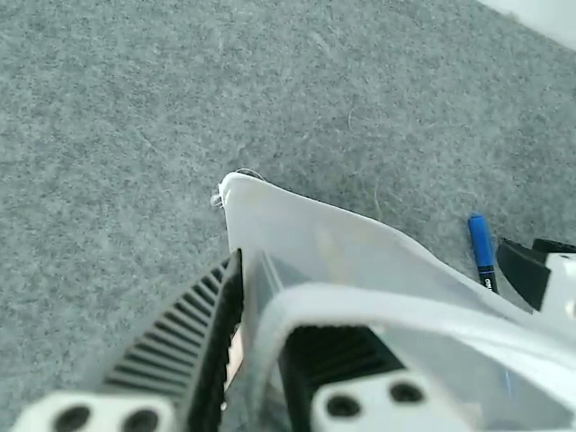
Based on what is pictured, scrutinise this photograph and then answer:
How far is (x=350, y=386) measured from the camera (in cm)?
7.7

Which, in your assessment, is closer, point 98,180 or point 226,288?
point 226,288

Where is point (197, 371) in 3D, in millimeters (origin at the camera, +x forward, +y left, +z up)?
(84, 19, -31)

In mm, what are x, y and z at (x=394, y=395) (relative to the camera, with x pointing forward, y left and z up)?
(75, -20, -33)

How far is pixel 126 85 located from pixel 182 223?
108 mm

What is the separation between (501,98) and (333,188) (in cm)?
19.4

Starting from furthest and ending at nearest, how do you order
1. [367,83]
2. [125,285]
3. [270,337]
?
[367,83]
[125,285]
[270,337]

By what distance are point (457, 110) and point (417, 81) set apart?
4.4 centimetres

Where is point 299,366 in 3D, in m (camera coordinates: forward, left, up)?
(0.092, -0.003, -0.033)

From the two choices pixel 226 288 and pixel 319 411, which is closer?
pixel 319 411

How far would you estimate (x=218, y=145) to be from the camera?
11.59 inches

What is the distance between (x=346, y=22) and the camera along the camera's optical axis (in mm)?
347

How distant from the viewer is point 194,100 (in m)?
0.297

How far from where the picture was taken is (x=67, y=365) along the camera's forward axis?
0.788 feet

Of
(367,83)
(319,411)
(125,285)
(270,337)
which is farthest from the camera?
(367,83)

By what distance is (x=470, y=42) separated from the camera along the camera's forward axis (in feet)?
1.239

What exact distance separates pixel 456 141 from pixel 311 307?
29.4cm

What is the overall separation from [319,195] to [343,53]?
127mm

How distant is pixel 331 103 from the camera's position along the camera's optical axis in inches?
12.83

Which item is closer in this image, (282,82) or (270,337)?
(270,337)

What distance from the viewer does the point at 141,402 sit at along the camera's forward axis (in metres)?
0.072

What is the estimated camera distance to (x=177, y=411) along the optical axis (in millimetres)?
73

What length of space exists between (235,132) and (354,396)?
0.251 metres
